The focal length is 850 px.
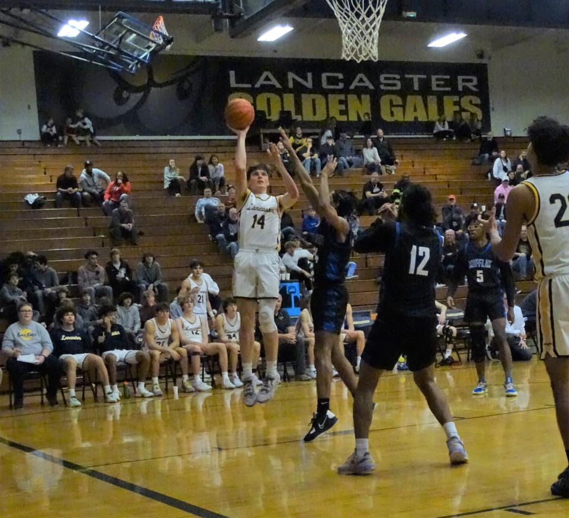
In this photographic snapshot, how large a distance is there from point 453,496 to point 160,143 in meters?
18.9

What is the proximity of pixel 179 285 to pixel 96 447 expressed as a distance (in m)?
8.27

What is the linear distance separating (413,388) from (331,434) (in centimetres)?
336

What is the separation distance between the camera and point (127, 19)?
14516 millimetres

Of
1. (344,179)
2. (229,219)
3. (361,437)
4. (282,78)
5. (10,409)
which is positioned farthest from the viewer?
(282,78)

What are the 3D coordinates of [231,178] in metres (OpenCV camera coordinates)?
(-1.29, -1.97, 20.66)

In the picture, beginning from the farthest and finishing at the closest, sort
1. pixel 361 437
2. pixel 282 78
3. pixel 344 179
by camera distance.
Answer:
1. pixel 282 78
2. pixel 344 179
3. pixel 361 437

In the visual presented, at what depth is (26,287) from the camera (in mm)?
13008

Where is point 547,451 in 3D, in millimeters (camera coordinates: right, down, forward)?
(1682, 1234, 5414)

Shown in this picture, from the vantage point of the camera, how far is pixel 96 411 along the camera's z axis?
9570mm

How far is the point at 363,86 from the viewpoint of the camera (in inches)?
993

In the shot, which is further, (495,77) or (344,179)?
(495,77)

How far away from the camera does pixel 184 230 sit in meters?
17.6

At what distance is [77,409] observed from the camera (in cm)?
998

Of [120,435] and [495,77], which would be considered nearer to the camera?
[120,435]

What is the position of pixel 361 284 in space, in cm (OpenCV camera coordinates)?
(146, 49, 1609)

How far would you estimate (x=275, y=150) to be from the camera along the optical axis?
20.9 ft

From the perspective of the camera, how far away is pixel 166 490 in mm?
4836

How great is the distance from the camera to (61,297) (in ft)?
41.0

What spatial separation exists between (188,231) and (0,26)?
27.3 feet

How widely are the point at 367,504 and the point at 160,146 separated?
61.3 feet

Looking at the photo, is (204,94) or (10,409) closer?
(10,409)

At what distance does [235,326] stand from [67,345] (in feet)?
7.66
